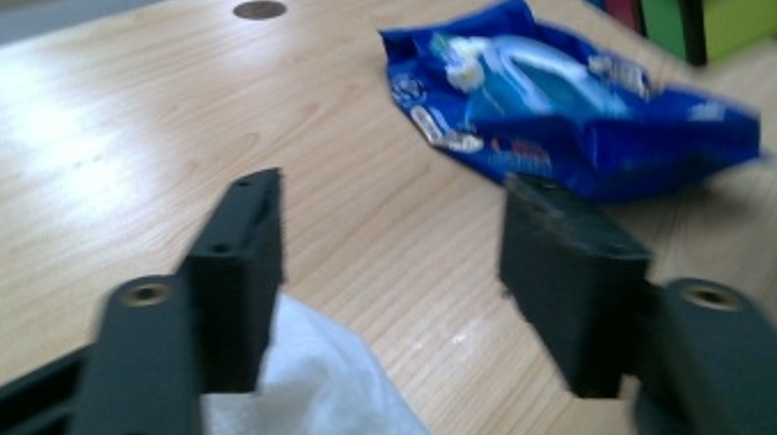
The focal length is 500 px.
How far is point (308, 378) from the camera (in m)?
0.136
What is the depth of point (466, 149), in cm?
27.6
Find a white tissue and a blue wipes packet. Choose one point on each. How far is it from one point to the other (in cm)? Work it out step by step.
White tissue: pixel (328, 424), depth ≈ 13.1 cm
Blue wipes packet: pixel (523, 101), depth ≈ 27.6 cm
Gap across the image ≈ 15.4 cm
Depth gap = 27.6 − 13.1 = 14.5 cm
Distance = √(gap across the image² + depth gap²) = √(15.4² + 14.5²) = 21.2 cm
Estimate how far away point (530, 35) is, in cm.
34.4
